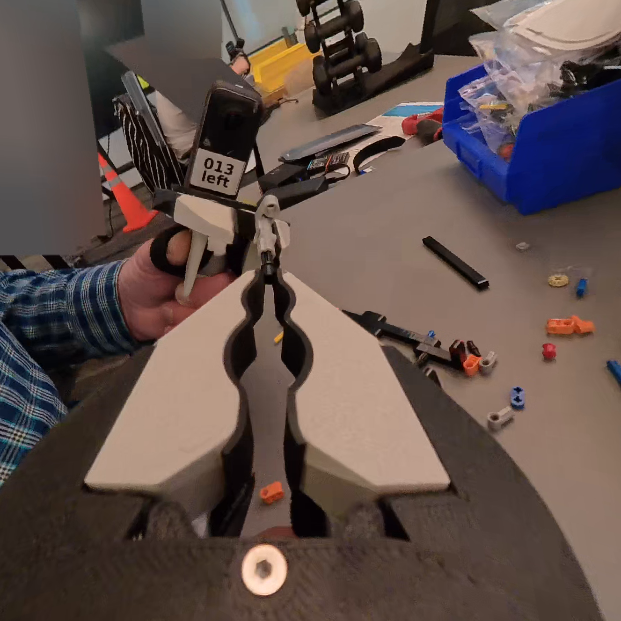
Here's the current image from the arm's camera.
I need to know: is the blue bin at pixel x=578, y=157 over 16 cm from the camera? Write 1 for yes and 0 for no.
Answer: 1
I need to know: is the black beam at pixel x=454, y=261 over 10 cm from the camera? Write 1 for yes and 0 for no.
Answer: 1
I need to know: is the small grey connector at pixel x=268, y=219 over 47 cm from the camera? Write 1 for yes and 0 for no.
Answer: 0
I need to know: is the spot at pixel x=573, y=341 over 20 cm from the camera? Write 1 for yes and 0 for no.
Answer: 1
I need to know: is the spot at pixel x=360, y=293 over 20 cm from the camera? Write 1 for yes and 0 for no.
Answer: 1
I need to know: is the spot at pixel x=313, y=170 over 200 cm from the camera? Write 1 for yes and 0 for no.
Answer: 0
